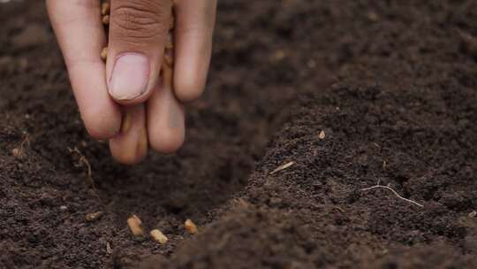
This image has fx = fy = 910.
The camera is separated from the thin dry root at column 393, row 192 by 35.2cm.
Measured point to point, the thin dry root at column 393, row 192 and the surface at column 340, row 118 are 4.7cm apart.
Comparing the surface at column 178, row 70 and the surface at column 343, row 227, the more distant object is the surface at column 178, row 70.
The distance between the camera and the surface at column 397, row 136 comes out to 38.0cm.
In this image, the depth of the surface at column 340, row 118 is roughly 38.4cm.
